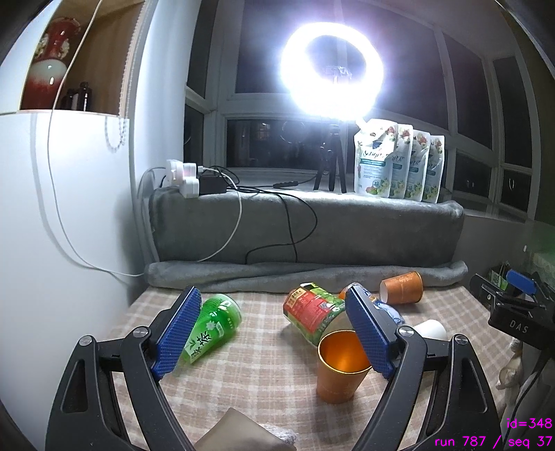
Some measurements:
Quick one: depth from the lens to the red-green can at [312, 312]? ~11.4 in.
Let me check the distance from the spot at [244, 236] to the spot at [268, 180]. ~30.9 in.
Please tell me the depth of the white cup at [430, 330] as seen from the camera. ~8.8 in.
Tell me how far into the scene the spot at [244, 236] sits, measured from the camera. ~18.0 in.
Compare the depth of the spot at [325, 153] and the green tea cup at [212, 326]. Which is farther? The spot at [325, 153].
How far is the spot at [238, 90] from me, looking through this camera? ~39.5 in.
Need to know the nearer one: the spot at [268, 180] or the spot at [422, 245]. The spot at [422, 245].
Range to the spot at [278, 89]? ~39.7 in.
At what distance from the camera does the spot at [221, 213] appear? ~17.4 in.
